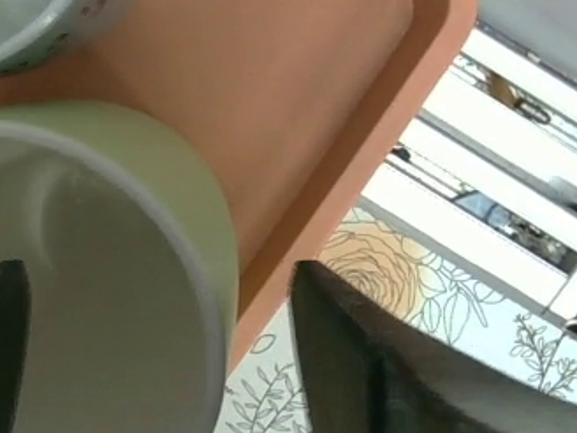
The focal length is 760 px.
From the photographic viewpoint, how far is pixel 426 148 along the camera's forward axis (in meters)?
0.268

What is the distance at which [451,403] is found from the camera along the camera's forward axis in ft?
0.272

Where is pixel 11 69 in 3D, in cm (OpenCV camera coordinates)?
(-5.3, -2.8, 13.8)

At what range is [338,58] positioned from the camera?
221 mm

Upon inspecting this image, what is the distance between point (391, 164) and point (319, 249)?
0.209 ft

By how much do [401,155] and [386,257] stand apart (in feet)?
0.123

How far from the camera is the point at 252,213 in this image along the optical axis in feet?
0.748

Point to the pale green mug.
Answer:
[113, 335]

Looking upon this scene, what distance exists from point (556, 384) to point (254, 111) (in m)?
0.133

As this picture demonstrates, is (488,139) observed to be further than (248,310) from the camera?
Yes

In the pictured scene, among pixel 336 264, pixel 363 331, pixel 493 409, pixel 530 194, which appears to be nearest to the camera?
pixel 493 409

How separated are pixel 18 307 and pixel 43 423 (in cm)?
4.1

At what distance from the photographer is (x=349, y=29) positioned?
219mm

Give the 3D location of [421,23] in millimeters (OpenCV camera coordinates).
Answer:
(35, -53, 213)

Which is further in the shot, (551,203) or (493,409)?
(551,203)

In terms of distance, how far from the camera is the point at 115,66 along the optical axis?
217mm

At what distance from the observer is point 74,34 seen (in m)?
0.142

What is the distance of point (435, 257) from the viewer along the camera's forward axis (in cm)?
25.3
